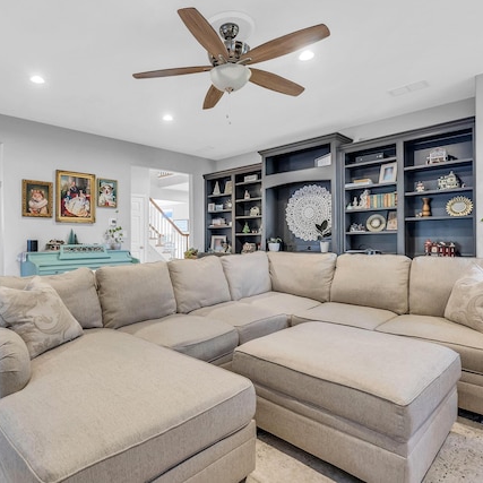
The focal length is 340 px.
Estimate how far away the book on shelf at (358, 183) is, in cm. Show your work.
Edges: (344, 184), (372, 182)
Physical size ≈ 38.6 cm
Size in pixels = √((372 - 344)² + (184 - 182)²) = 28 px
Distance from the camera = focal length · physical size / size in pixels = 340 · 38.6 / 28 = 468.7 cm
